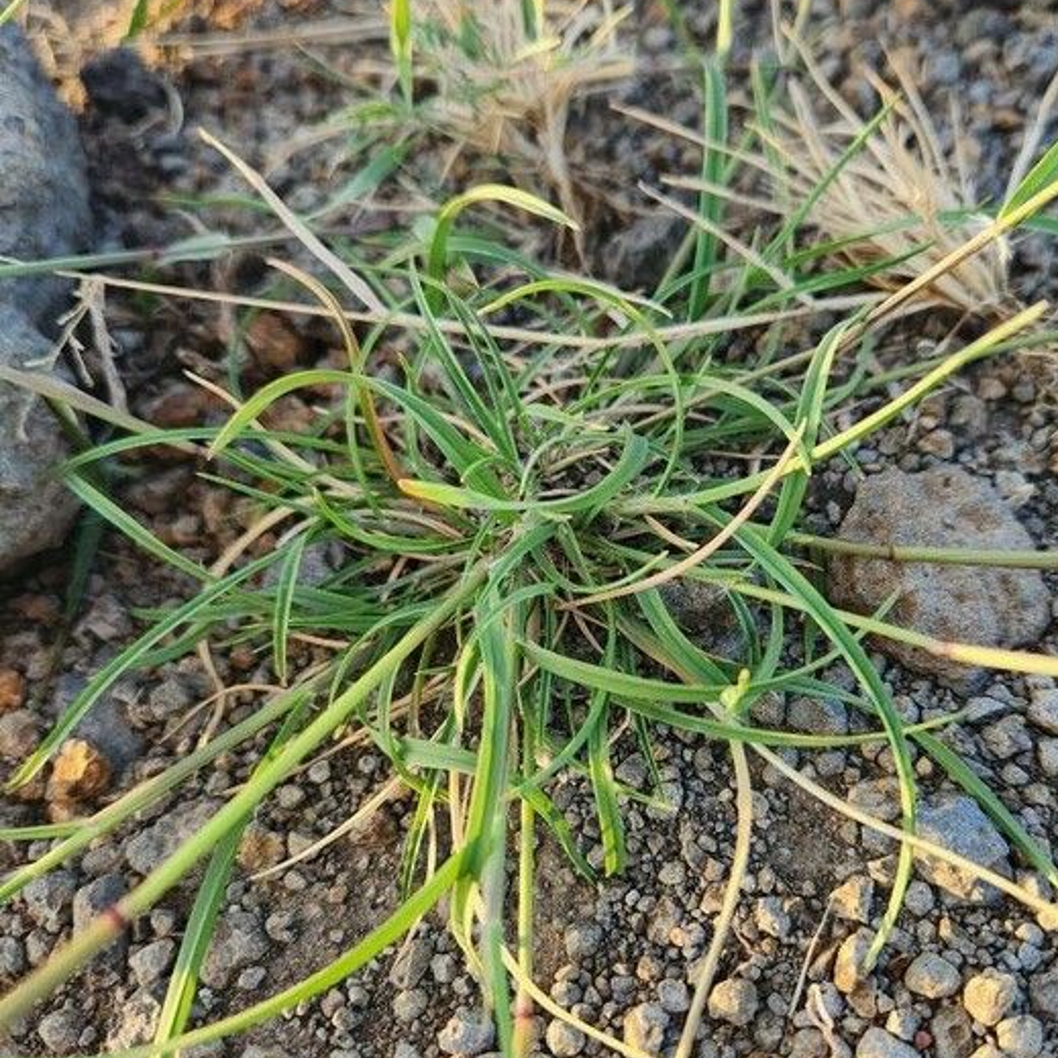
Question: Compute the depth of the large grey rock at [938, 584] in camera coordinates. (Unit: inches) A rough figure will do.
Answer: 18 inches

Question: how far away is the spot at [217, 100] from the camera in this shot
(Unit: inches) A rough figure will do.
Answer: 23 inches

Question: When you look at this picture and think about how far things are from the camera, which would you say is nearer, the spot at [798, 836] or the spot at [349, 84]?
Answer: The spot at [798, 836]

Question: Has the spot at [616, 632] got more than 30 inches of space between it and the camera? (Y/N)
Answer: N

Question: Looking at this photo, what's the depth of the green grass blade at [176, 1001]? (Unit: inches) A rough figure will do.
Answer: 16 inches

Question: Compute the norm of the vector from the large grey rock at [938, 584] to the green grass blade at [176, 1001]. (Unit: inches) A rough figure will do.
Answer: 7 inches

